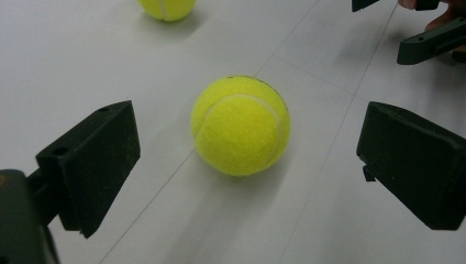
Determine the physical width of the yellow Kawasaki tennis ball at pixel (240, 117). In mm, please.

61 millimetres.

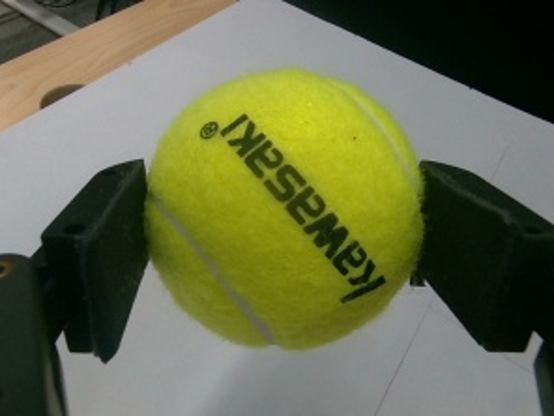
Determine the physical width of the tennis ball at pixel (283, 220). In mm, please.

67 millimetres.

